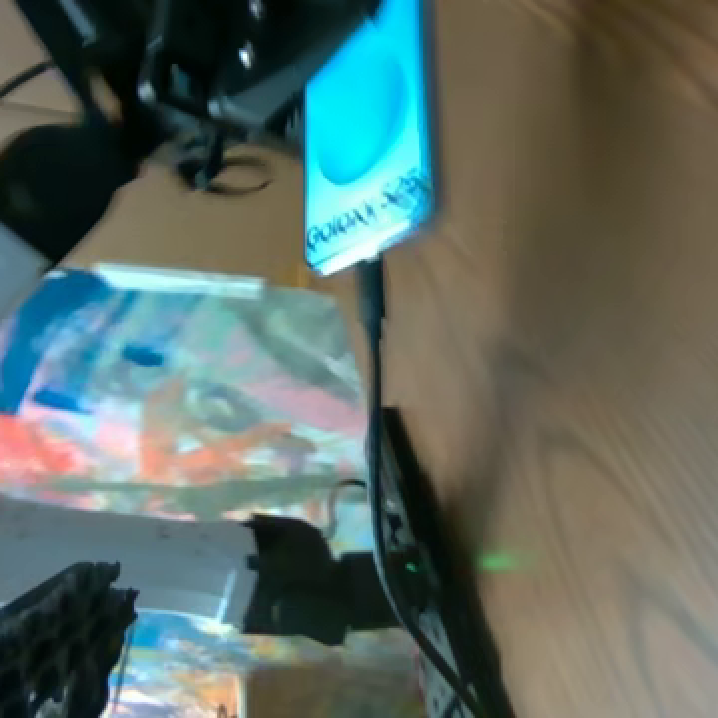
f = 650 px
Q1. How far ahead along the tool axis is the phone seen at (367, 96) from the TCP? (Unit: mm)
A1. 169 millimeters

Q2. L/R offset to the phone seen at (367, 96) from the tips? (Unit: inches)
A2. Left: 0.7 inches

